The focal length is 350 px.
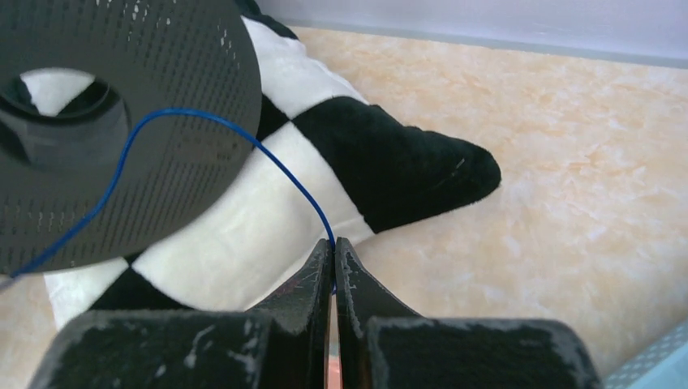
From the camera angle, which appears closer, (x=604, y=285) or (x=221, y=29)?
(x=221, y=29)

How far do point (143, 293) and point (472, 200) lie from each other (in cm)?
27.4

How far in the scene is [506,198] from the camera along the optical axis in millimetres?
397

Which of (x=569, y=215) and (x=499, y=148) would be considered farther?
(x=499, y=148)

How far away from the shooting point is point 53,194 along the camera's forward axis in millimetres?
182

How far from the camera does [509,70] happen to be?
478mm

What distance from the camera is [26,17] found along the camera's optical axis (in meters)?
0.134

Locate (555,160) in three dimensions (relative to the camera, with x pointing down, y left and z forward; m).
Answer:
(-0.043, -0.248, 0.409)

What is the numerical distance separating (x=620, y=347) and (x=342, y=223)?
28.1 cm

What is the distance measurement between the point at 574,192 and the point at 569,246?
0.217 ft

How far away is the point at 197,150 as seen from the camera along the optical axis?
0.704ft

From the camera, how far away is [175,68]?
17.9 centimetres

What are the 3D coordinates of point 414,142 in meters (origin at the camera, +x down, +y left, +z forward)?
(-0.043, -0.055, 0.276)

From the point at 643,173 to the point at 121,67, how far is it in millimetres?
496

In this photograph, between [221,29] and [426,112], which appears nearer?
[221,29]

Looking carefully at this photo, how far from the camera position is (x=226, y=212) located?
25.1 cm

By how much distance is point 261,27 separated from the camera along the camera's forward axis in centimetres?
33.2
